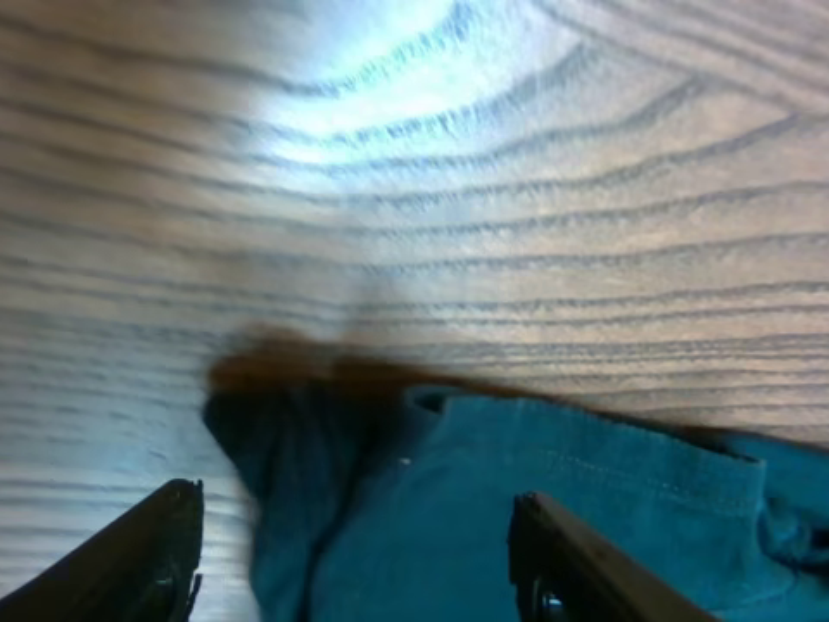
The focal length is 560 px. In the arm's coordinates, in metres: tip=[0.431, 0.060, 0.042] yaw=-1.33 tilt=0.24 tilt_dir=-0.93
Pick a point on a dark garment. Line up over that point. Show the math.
Dark garment: pixel (764, 520)
Going straight down, the gripper lands at: (321, 400)
Error right in the picture ≈ 0.138 m
Error up in the picture ≈ -0.055 m
Picture right, in the arm's axes = (cos(yaw), sin(yaw)) = (cos(-1.33), sin(-1.33)) = (0.238, -0.971)
Picture up, in the arm's axes = (-sin(yaw), cos(yaw)) = (0.971, 0.238)
Move = error right * picture right + error up * picture up = 0.138 * (0.238, -0.971) + (-0.055) * (0.971, 0.238) = (-0.021, -0.147) m
New position = tip + move = (0.431, 0.060) + (-0.021, -0.147) = (0.410, -0.087) m
Length of the move = sqrt((-0.021)^2 + (-0.147)^2) = 0.148 m
Lined up before moving (within 0.02 m)? 0.148 >= 0.02, so no
